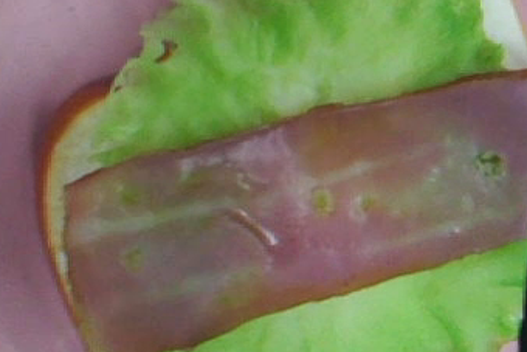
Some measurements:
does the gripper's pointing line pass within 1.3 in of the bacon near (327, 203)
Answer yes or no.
Yes

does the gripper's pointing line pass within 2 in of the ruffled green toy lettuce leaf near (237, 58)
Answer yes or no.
Yes

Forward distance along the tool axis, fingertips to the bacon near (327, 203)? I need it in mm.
47 mm in the pointing direction.

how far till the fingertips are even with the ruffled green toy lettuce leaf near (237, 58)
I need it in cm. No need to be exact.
Approx. 7 cm.

